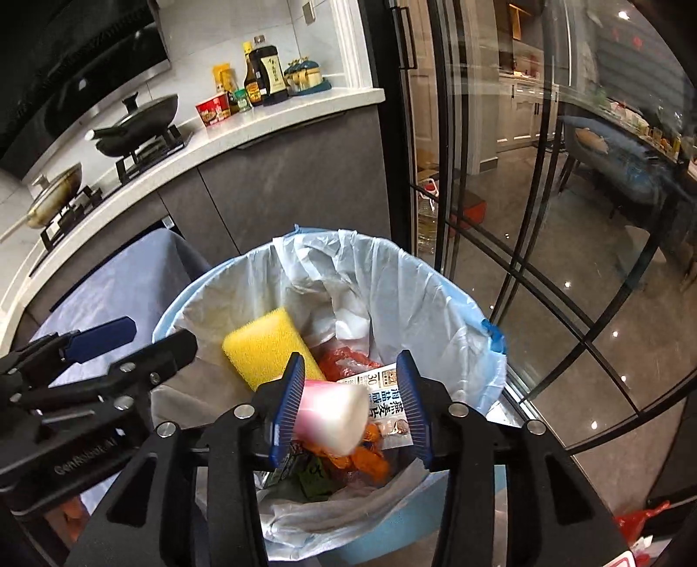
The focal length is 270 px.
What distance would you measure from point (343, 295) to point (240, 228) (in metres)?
0.527

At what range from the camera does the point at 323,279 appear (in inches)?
10.10

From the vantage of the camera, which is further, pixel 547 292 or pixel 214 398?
pixel 547 292

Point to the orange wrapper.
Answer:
[370, 458]

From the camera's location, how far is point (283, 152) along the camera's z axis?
608 millimetres

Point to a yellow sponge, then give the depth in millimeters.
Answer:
(269,349), 255 millimeters

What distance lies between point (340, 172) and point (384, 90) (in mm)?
278

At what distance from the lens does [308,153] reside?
0.641m

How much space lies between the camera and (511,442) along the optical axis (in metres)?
0.063

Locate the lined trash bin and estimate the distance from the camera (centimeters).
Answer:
(436, 297), 19.1 centimeters

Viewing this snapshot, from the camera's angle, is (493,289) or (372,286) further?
(493,289)

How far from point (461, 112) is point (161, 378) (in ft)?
2.246

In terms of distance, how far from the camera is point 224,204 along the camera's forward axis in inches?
24.54

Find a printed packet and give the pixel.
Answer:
(388, 401)

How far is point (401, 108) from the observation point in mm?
661

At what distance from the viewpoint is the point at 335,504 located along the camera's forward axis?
124 millimetres

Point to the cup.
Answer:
[330, 412]

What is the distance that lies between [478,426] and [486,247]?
2.232ft

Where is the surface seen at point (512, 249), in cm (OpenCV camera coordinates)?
(39.1, -10.7, 56.2)

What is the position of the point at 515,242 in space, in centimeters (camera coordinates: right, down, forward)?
(39.0, -11.9, 54.1)

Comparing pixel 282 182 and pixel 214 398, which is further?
pixel 282 182

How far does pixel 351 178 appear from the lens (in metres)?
0.750
